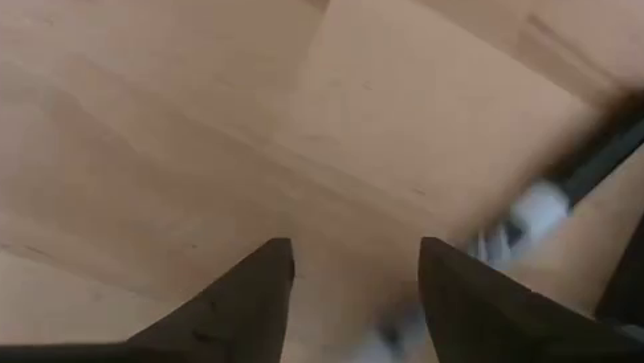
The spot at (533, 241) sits 114 mm from the camera.
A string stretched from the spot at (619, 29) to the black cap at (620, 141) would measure 29 mm.
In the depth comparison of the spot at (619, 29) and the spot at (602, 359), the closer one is the spot at (602, 359).
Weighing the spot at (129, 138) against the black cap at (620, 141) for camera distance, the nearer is the spot at (129, 138).
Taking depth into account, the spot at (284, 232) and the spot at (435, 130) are 43 mm apart.
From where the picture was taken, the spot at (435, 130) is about 104 mm away.
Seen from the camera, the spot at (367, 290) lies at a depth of 106 mm.
